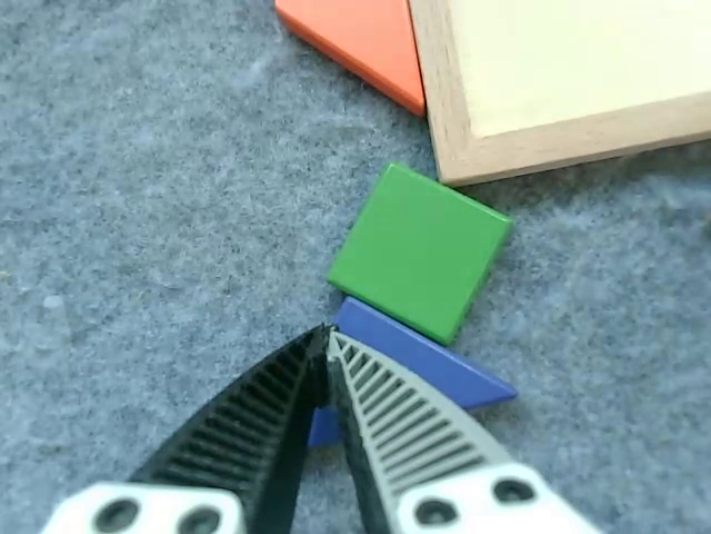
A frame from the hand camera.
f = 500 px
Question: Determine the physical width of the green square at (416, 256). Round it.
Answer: 3 cm.

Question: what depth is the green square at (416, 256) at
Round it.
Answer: 13 cm.

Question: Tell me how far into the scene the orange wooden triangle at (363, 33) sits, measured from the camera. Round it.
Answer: 13 cm.

